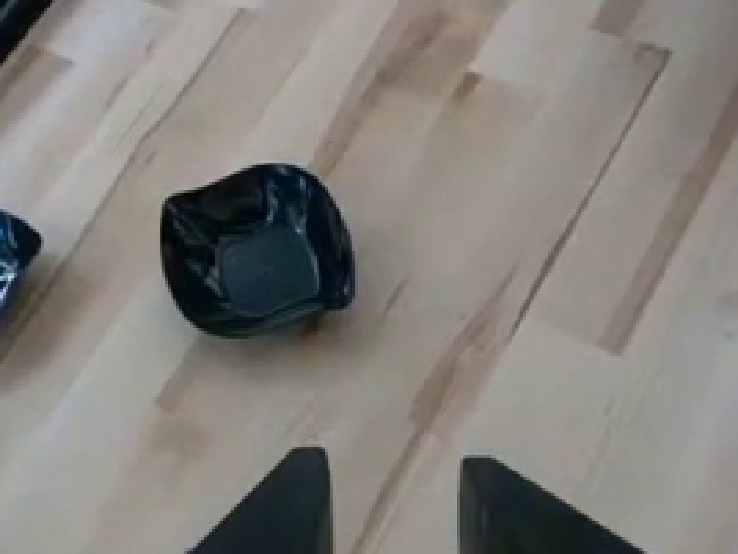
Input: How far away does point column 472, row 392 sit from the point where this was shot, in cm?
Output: Approximately 37.5 cm
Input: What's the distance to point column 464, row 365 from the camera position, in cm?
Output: Approximately 38.2 cm
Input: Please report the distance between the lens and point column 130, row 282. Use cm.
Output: Approximately 44.1 cm
